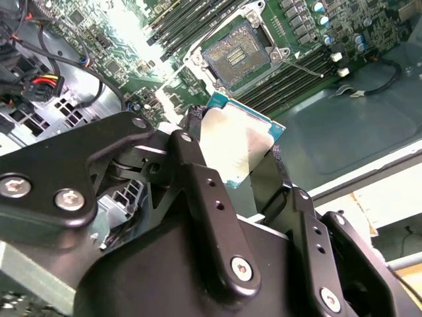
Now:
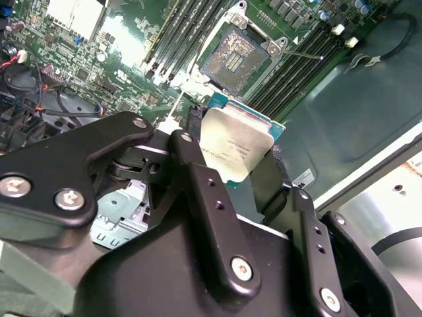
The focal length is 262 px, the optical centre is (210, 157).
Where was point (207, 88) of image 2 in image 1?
[203, 73]
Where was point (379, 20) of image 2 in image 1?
[369, 61]
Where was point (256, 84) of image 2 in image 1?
[250, 84]
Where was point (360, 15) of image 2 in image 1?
[356, 51]
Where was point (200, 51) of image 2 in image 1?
[207, 35]
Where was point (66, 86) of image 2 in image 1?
[53, 24]
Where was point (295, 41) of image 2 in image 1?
[296, 55]
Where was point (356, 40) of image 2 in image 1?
[347, 71]
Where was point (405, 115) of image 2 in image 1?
[377, 145]
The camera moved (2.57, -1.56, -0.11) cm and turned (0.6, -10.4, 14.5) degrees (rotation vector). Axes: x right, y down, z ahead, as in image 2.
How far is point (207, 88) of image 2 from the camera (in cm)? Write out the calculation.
Same point in image 1: (203, 73)
Lens distortion: small
Corrected for the turn = (203, 73) rotated by (-0.6, 10.4, -14.5) degrees = (230, 74)
Parallax in x = 230 − 207 = 23 px
Pixels from centre = 230 − 210 = 20 px
Depth = (focal length × move right − pixels from centre × move ahead) / parallax = (262 × 2.57 − 20 × (-0.11)) / 23 = (673.34 − (-2.2)) / 23 = 675.54 / 23 = 29.4 cm
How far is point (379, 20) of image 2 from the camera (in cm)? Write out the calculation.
Same point in image 1: (369, 61)
Lens distortion: small
Corrected for the turn = (369, 61) rotated by (-0.6, 10.4, -14.5) degrees = (407, 4)
Parallax in x = 407 − 379 = 28 px
Pixels from centre = 407 − 210 = 197 px
Depth = (focal length × move right − pixels from centre × move ahead) / parallax = (262 × 2.57 − 197 × (-0.11)) / 28 = (673.34 − (-21.67)) / 28 = 695.01 / 28 = 24.8 cm
